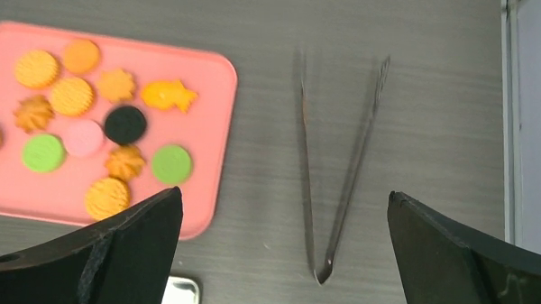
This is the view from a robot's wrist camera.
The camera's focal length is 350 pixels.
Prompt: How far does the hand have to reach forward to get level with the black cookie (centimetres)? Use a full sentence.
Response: The approach depth from the fingertips to the black cookie is about 20.0cm.

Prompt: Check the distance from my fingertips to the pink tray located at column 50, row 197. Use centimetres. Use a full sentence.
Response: The pink tray is located 35.4cm from the end effector's fingertips.

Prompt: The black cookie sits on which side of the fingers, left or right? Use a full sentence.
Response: From the hand's current position, the black cookie is to the left.

